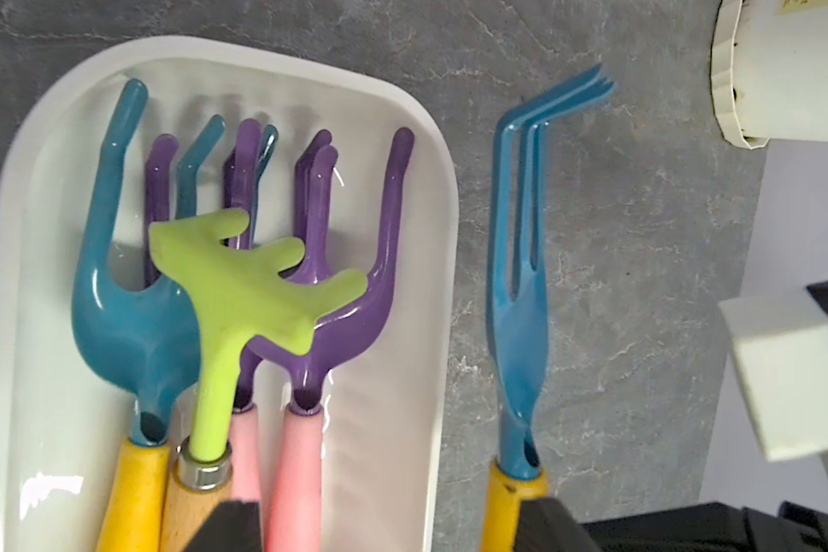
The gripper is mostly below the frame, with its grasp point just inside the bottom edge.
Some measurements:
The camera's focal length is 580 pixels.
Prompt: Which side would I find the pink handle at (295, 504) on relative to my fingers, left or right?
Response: That's left.

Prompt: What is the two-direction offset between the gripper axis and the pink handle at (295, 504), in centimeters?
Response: It's 3.6 cm left and 13.1 cm down.

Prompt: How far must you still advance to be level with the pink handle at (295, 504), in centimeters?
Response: 10.3 cm forward.

